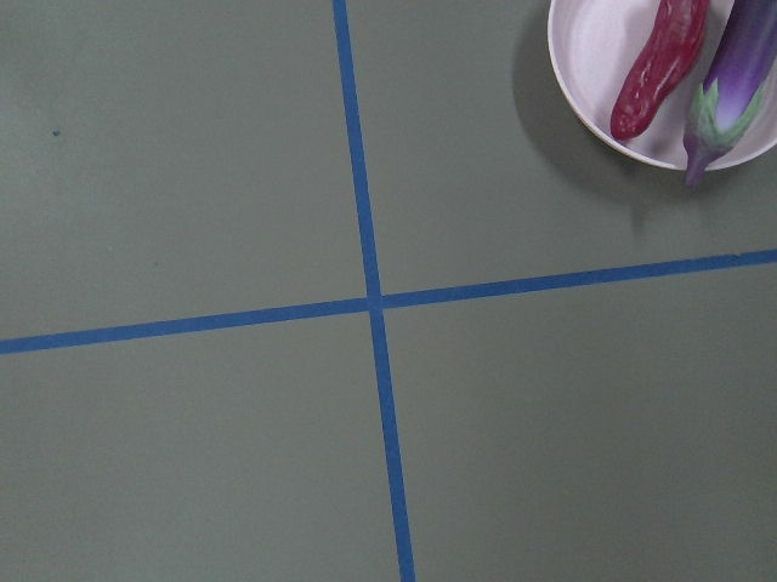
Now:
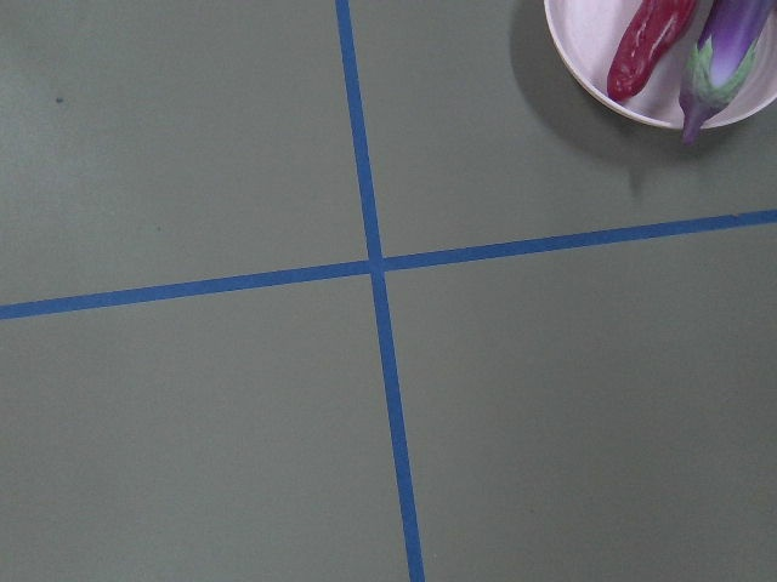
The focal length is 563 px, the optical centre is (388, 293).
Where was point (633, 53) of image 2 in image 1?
[637, 94]
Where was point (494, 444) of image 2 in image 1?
[491, 484]
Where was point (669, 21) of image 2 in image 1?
[674, 61]
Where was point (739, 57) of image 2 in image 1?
[745, 102]
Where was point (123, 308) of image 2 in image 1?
[121, 345]
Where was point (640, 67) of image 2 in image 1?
[644, 108]
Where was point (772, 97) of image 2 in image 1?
[774, 142]
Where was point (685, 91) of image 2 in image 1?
[689, 134]
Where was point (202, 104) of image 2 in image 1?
[201, 138]
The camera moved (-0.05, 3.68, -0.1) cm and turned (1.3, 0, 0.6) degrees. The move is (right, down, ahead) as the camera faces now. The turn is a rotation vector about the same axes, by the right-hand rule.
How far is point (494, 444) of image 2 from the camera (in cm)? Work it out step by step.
Match in image 1: (491, 484)
Lens distortion: small
With the camera's turn undone = (491, 484) rotated by (-1.3, 0, -0.6) degrees = (494, 497)
Disparity in y = 497 - 444 = 53 px
Pixels from centre = 497 - 293 = 204 px
Depth = (focal length * move down - pixels from centre * move ahead) / disparity = (563 * 3.68 - 204 * (-0.1)) / 53 = (2071.84 - (-20.4)) / 53 = 2092.24 / 53 = 39.5 cm
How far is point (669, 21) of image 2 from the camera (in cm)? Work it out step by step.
Match in image 1: (674, 61)
Lens distortion: small
With the camera's turn undone = (674, 61) rotated by (-1.3, 0, -0.6) degrees = (669, 73)
Disparity in y = 73 - 21 = 52 px
Pixels from centre = 73 - 293 = -220 px
Depth = (focal length * move down - pixels from centre * move ahead) / disparity = (563 * 3.68 - (-220) * (-0.1)) / 52 = (2071.84 - 22) / 52 = 2049.84 / 52 = 39.4 cm
